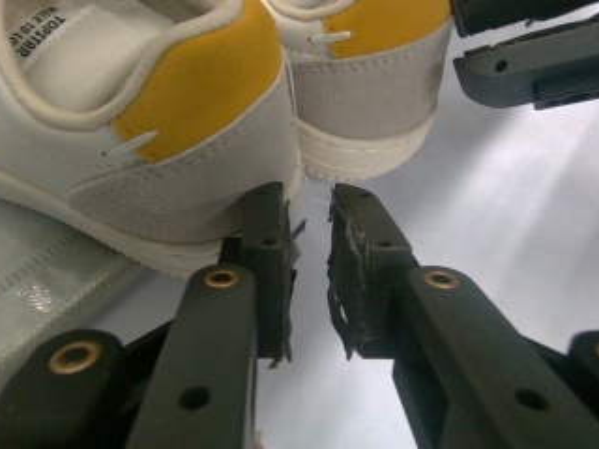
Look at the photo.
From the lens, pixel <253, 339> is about 2.5 in away.
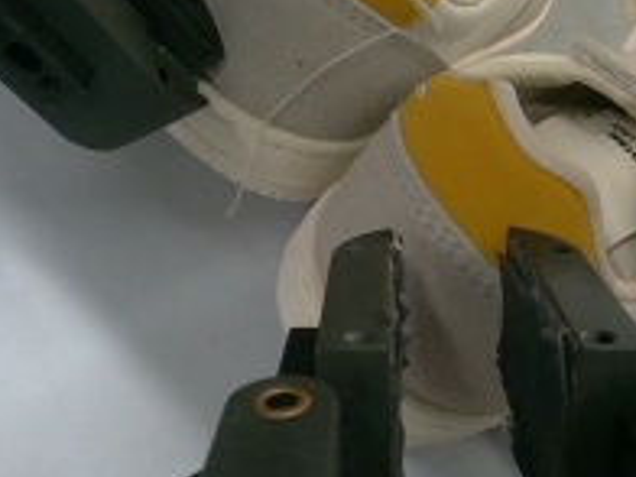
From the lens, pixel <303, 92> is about 5.4 in away.
